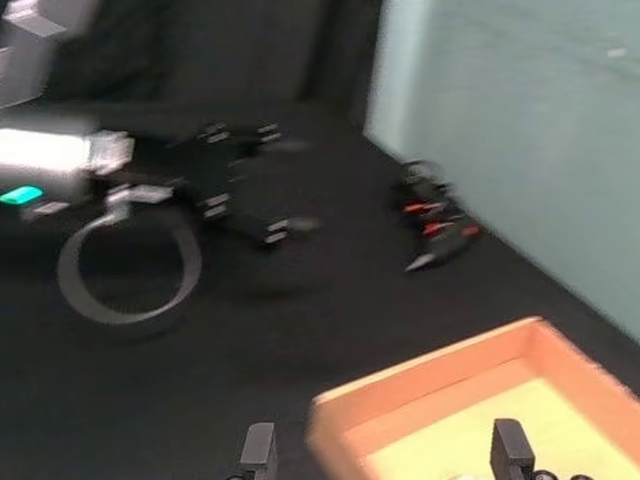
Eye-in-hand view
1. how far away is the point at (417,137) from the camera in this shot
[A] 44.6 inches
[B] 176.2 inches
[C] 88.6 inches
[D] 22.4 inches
A
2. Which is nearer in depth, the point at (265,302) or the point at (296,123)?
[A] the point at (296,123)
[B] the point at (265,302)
B
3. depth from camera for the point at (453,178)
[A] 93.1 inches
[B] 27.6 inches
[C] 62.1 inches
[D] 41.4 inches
D
